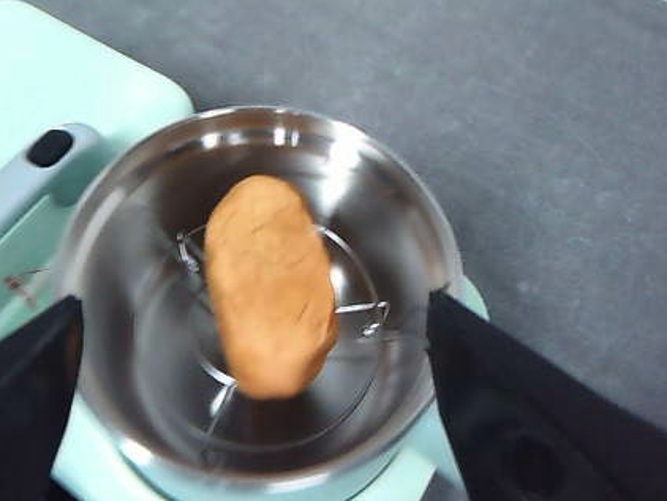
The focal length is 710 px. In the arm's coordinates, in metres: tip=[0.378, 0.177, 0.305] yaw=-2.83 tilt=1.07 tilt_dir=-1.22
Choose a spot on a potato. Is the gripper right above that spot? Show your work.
Potato: at (271, 283)
Going straight down, the gripper lands: below the image
Offset right in the image ≈ -0.001 m
Offset up in the image ≈ 0.078 m
Image right, in the arm's axes = (cos(yaw), sin(yaw)) = (cos(-2.83), sin(-2.83)) = (-0.952, -0.307)
Image up, in the arm's axes = (-sin(yaw), cos(yaw)) = (0.307, -0.952)
Move = offset right × image right + offset up × image up = -0.001 × (-0.952, -0.307) + 0.078 × (0.307, -0.952) = (0.025, -0.074) m
Target = tip + move = (0.378, 0.177) + (0.025, -0.074) = (0.403, 0.103) m
Length of the move = √(0.025² + (-0.074)²) = 0.078 m
Lined up (within 0.02 m)? 0.078 ≥ 0.02, so no
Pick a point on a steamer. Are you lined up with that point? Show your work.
Steamer: at (367, 196)
Going straight down, the gripper lands: below the image
Offset right in the image ≈ 0.040 m
Offset up in the image ≈ 0.117 m
Image right, in the arm's axes = (cos(yaw), sin(yaw)) = (cos(-2.83), sin(-2.83)) = (-0.952, -0.307)
Image up, in the arm's axes = (-sin(yaw), cos(yaw)) = (0.307, -0.952)
Move = offset right × image right + offset up × image up = 0.040 × (-0.952, -0.307) + 0.117 × (0.307, -0.952) = (-0.002, -0.124) m
Target = tip + move = (0.378, 0.177) + (-0.002, -0.124) = (0.376, 0.053) m
Length of the move = √((-0.002)² + (-0.124)²) = 0.124 m
Lined up (within 0.02 m)? 0.124 ≥ 0.02, so no
